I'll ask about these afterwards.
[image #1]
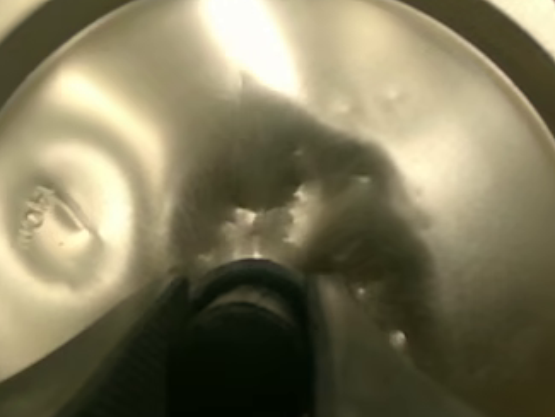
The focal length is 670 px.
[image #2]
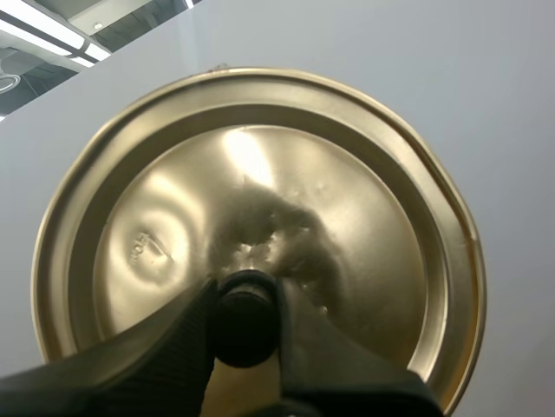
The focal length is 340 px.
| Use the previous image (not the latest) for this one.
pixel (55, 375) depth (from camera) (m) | 0.087 |
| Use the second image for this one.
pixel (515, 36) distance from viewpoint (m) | 0.384 |
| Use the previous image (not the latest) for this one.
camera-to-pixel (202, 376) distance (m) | 0.115 |
